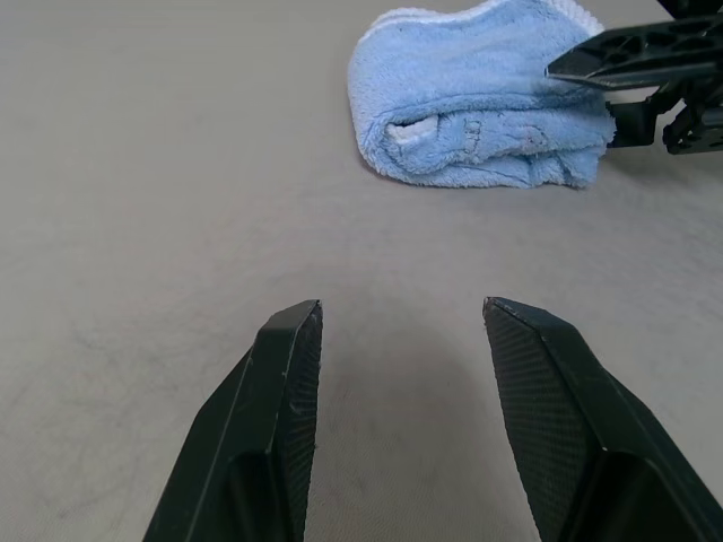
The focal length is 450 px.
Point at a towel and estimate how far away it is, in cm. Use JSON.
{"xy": [455, 102], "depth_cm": 19.3}
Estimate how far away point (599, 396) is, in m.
0.06
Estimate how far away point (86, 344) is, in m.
0.15
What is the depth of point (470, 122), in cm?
19.8
